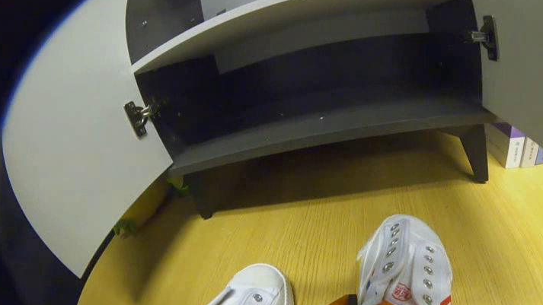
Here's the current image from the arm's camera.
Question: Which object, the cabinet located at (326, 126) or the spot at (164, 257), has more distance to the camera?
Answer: spot at (164, 257)

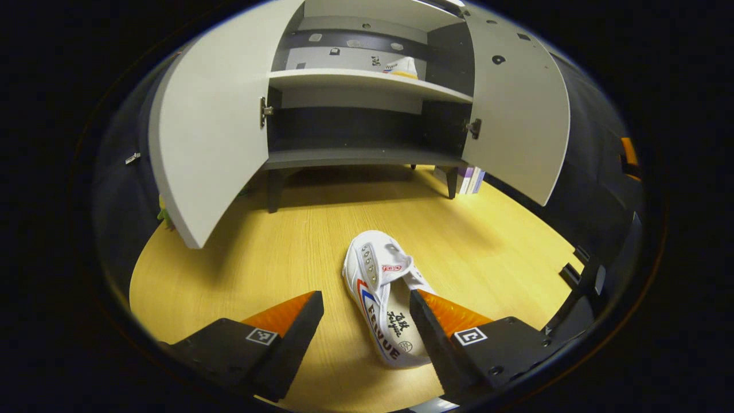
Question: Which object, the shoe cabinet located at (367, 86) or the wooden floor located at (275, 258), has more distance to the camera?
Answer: shoe cabinet

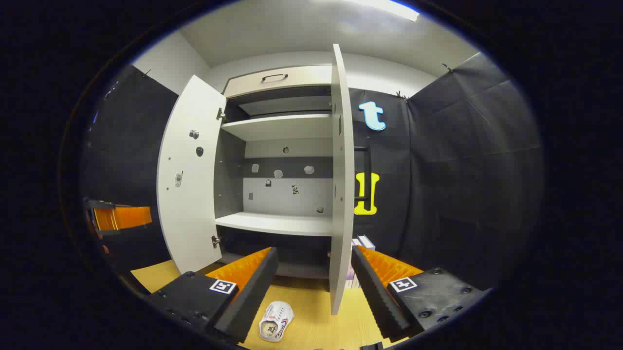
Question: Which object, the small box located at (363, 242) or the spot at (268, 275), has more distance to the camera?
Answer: small box located at (363, 242)

